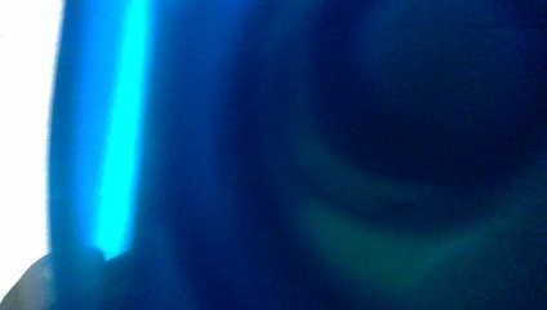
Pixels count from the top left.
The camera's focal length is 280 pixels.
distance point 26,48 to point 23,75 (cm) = 2.4
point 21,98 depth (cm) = 23.3
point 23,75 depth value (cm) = 23.6
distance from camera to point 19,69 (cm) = 23.7
